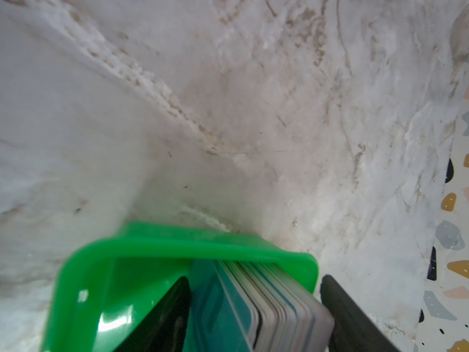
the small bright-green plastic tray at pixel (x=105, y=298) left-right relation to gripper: Left
